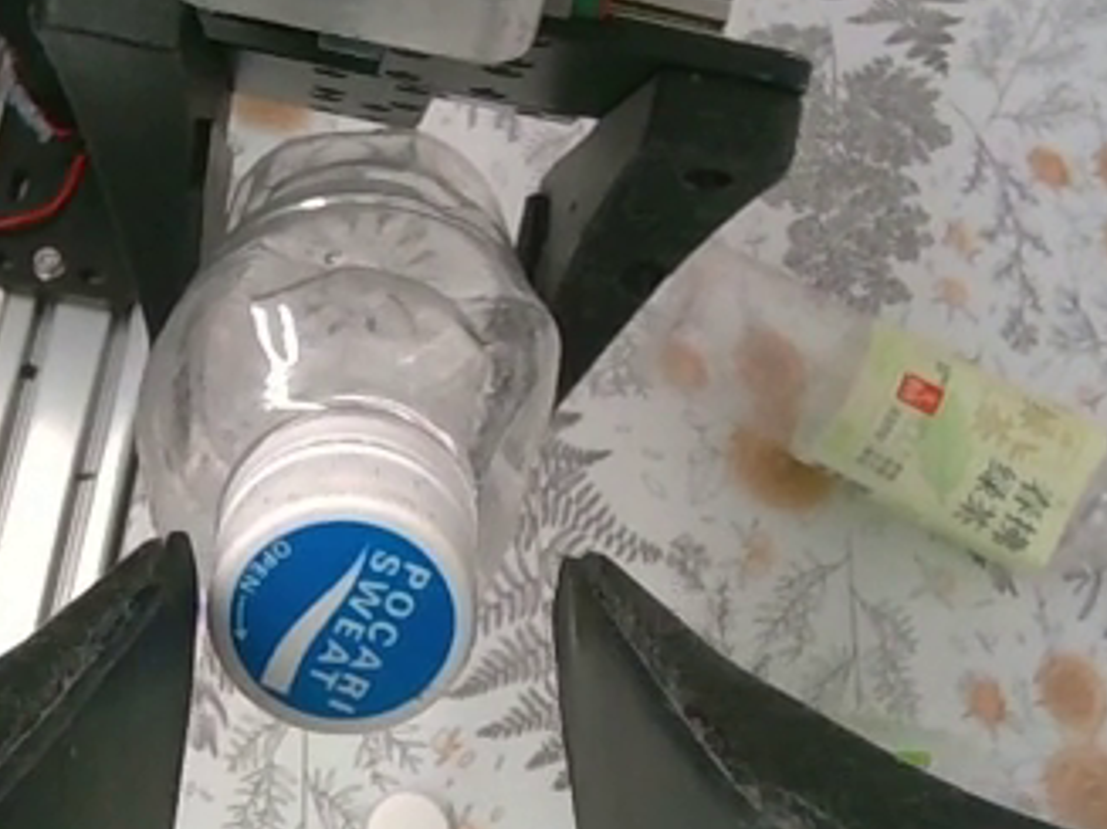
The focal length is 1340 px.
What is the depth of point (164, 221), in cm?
22.5
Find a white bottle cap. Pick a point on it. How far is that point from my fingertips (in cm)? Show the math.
Where the fingertips would meet: pixel (373, 579), depth ≈ 14.9 cm
White bottle cap: pixel (350, 532), depth ≈ 14.0 cm
Ahead = object depth − fingertip depth = 14.0 − 14.9 = -0.9 cm
Right of the fingertips ≈ -0.2 cm
Down from the fingertips ≈ -0.6 cm
Distance = √(ahead² + right² + down²) = √((-0.9)² + (-0.2)² + (-0.6)²) = 1.1 cm
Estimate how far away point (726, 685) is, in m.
0.10
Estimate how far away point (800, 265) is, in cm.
58.3
